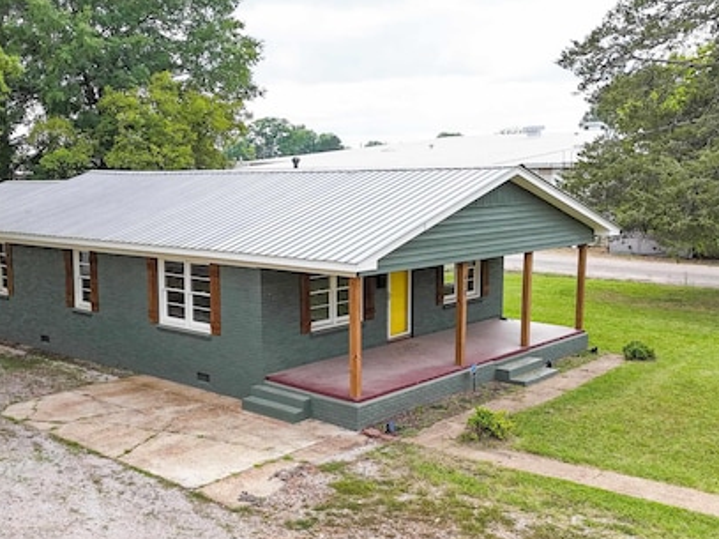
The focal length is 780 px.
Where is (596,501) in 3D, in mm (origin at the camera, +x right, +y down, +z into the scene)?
(2319, 2289, 7975)

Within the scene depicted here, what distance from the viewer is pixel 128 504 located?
24.6 feet

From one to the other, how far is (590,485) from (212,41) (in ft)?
94.6

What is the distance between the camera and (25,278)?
14649 mm

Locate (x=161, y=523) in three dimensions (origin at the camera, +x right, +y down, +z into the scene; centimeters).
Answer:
(-184, 237, 710)

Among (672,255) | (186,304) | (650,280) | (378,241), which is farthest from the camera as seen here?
(672,255)

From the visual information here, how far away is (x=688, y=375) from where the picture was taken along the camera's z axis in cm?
1337

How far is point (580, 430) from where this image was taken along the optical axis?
33.8 feet

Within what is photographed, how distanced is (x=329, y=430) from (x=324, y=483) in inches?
68.7

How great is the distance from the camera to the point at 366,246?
9790mm

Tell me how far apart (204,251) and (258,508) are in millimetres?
4389

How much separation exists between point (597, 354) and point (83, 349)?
9.40m

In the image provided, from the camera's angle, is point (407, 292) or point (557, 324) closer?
point (407, 292)

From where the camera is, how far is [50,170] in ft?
103

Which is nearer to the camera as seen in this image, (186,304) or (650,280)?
(186,304)

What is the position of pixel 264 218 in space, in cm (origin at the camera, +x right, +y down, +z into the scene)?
(-145, -78, 1184)

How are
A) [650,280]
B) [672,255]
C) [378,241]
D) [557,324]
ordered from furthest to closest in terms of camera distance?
[672,255] → [650,280] → [557,324] → [378,241]

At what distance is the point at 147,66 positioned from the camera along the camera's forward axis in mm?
31942

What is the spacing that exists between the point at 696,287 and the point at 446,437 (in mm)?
16724

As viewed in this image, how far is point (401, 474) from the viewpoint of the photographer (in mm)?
8565

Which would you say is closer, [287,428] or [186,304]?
[287,428]

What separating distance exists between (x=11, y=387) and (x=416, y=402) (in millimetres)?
6279

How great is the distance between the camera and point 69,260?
13.7 meters
